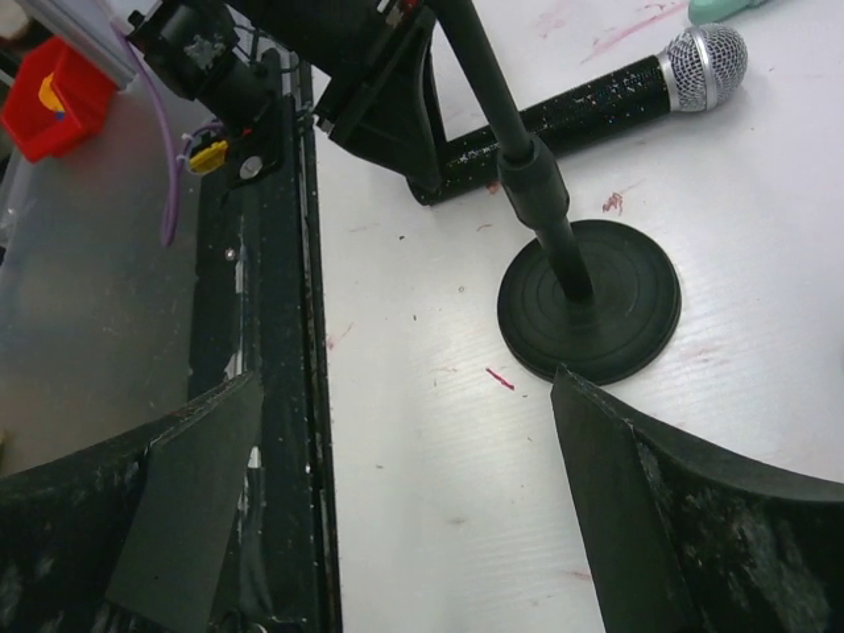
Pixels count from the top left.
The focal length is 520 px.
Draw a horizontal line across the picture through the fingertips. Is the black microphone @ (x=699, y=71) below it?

No.

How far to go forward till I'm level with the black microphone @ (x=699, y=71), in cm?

Looking down the gripper's axis, the fingertips are behind the black microphone @ (x=699, y=71) by 24 cm.

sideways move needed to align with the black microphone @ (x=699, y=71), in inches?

Centering the tool tip on the black microphone @ (x=699, y=71) calls for a sideways translation of 7 in to the right.

